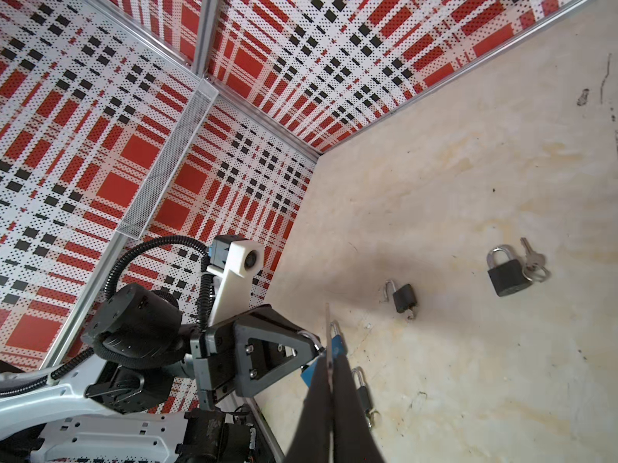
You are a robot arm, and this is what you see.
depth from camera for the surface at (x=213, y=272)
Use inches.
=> 10.9 inches.
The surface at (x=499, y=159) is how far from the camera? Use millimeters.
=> Roughly 333 millimeters from the viewpoint.
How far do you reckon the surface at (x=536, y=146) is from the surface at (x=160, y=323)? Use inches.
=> approx 18.5 inches
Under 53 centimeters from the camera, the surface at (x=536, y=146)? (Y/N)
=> Y.
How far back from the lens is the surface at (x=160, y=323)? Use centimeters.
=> The depth is 28.0 centimeters.
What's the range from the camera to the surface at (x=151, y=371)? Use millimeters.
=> It's 315 millimeters away.
